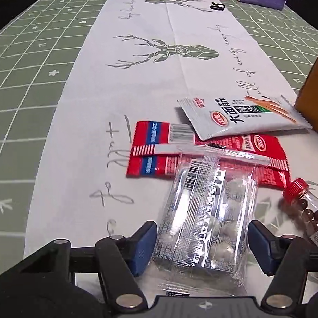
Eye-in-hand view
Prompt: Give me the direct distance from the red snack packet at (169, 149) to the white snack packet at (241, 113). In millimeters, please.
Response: 82 mm

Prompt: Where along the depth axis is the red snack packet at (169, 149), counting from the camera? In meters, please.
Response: 0.201 m

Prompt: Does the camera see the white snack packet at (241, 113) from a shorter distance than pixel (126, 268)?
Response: no

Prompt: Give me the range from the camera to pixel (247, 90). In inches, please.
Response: 11.1 in

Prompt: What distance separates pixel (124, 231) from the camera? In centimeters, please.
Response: 16.5 cm

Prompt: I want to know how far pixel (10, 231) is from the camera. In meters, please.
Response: 0.158 m

